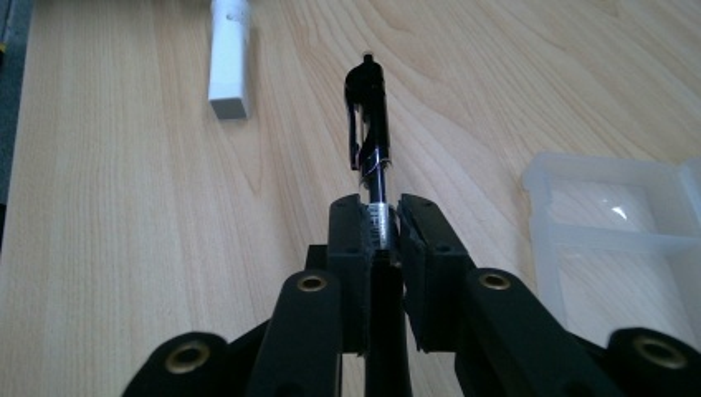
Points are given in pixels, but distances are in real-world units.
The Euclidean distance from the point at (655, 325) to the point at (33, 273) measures 11.4in.
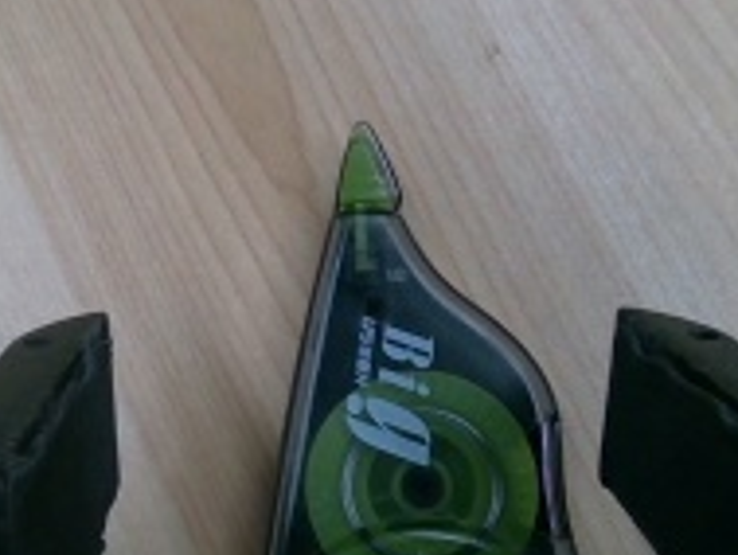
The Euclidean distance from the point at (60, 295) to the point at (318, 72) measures 2.1in.
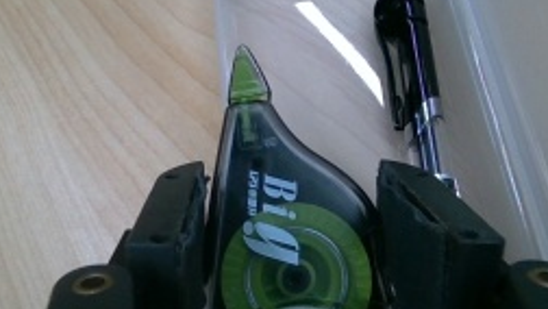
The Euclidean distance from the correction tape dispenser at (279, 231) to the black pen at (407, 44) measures 3.4in.
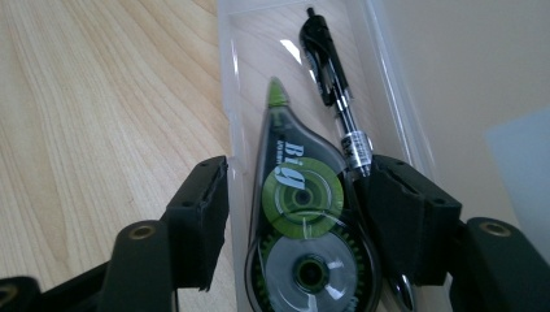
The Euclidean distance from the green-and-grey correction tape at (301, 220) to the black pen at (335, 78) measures 2.6in.
